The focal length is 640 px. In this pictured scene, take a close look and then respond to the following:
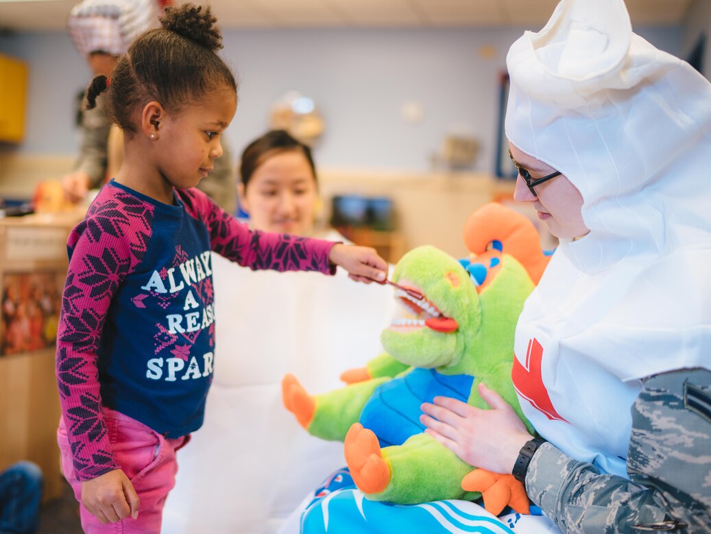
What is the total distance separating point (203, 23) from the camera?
1.00 metres

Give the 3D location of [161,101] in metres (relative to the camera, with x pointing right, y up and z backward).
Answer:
(-0.29, 0.25, -0.96)

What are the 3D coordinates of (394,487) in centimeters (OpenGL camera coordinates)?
(5, -31, -89)

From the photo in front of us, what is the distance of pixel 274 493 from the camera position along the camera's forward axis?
4.51 feet

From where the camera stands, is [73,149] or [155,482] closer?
[155,482]

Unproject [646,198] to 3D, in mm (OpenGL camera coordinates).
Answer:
(353, 84, -772)

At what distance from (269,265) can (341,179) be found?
177 inches

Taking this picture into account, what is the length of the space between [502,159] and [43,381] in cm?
411

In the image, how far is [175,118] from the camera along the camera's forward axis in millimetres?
959

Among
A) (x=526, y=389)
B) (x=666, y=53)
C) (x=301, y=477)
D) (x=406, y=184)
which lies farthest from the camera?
(x=406, y=184)

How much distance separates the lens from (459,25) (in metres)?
5.26

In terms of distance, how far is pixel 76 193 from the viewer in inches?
84.3

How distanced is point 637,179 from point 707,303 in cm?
17

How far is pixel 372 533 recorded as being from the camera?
893mm

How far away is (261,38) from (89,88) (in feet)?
16.6

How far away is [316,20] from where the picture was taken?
216 inches

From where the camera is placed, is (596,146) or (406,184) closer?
(596,146)

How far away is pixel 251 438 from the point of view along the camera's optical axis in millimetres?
1424

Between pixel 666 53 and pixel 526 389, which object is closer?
pixel 666 53

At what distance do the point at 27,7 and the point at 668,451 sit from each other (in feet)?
20.6

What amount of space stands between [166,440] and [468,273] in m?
0.57

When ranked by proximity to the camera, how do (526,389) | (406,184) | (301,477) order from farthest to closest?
(406,184) → (301,477) → (526,389)

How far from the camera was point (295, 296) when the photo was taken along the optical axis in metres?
1.58
